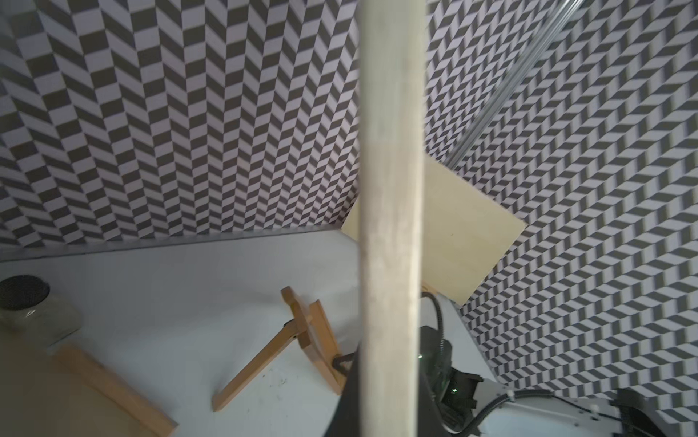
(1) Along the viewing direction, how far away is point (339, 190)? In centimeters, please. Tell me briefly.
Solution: The depth is 71.9 cm.
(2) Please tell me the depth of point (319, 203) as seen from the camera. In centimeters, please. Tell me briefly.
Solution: It's 71.8 cm away.
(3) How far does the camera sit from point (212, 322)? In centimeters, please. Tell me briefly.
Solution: 51.0 cm from the camera.
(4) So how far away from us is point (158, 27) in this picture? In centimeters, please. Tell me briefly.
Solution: Approximately 31.8 cm.
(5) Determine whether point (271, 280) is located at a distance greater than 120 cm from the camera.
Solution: no
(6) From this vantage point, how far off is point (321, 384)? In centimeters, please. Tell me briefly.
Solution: That's 52.2 cm.
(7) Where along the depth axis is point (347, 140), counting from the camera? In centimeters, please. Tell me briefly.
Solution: Depth: 59.6 cm.
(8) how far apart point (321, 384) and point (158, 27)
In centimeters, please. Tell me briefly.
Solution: ~62.1 cm
